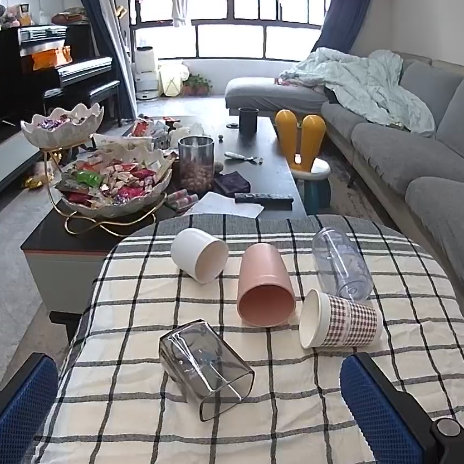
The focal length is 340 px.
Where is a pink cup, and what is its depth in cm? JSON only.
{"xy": [265, 296], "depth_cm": 43.2}
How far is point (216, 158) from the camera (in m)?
1.171
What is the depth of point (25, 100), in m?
2.049
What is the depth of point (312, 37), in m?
3.849
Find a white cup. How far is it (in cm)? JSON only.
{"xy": [198, 253], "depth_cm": 46.9}
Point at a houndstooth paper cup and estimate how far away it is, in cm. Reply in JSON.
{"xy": [331, 321], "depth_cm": 36.5}
